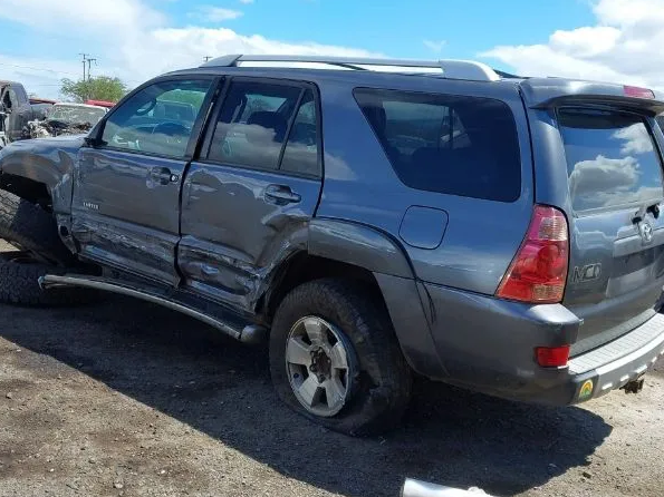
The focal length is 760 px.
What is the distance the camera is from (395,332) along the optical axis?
3.62 metres

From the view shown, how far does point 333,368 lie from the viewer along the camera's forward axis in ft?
12.7

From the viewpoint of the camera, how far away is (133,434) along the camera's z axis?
374 centimetres

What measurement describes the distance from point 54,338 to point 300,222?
7.06 ft

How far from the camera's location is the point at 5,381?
4201 mm

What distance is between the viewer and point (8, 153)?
583cm

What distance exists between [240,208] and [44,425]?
59.1 inches

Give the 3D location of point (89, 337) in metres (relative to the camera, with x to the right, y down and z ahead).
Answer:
(-1.64, 0.60, 5.11)

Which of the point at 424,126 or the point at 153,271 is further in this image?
the point at 153,271

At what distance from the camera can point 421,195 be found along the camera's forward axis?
11.5 feet

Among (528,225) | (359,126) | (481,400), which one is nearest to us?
(528,225)

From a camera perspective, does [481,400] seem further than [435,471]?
Yes

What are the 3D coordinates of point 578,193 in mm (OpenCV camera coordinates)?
(1106, -249, 3426)

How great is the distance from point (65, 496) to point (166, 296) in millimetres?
1672

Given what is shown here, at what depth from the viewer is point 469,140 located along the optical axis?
3.49m

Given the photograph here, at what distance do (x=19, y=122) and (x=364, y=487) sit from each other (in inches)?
778

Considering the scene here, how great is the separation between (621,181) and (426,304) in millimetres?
1210

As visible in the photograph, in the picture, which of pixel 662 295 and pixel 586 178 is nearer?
pixel 586 178

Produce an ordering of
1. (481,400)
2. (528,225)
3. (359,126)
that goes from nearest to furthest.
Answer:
(528,225), (359,126), (481,400)

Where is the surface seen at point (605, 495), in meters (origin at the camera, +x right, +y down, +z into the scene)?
(1.28, 1.15, 3.59)

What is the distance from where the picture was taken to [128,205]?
193 inches

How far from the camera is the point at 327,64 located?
13.8 feet

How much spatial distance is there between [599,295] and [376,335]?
1047 millimetres
